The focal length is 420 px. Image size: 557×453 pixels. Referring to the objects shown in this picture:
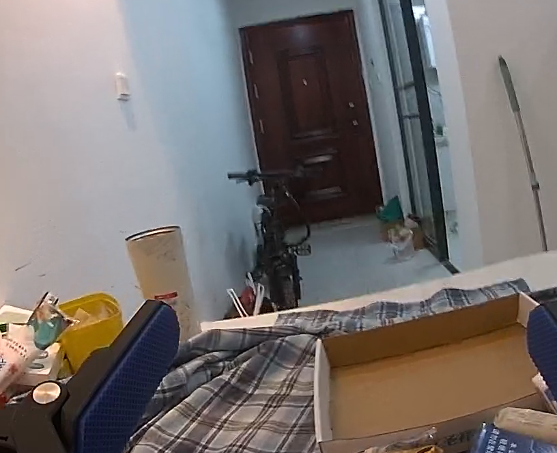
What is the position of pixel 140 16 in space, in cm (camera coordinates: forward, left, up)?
(156.5, 62.6, 86.3)

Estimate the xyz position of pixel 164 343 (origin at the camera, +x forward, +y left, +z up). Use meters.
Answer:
(0.109, 0.032, -0.032)

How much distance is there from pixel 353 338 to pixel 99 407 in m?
0.405

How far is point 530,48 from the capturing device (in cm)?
142.0

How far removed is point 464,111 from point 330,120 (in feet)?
9.146

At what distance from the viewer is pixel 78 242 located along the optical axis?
1.045 metres

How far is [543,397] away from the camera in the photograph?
249 millimetres

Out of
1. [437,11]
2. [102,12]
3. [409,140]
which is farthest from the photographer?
[409,140]

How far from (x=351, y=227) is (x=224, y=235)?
1925 millimetres

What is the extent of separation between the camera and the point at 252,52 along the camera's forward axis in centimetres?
412.2

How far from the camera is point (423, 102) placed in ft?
8.268

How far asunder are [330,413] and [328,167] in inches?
159.83

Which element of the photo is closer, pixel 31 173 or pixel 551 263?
pixel 551 263

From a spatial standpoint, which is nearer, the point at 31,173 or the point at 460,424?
the point at 460,424

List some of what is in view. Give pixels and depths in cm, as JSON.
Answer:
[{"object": "yellow tub", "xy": [91, 324], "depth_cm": 49.8}, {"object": "tall white cylinder", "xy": [160, 273], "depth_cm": 56.2}, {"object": "plaid shirt", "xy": [231, 437], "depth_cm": 37.0}]

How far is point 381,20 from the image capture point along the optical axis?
3103mm

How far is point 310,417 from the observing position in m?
0.384

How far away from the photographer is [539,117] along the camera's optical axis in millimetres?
1477
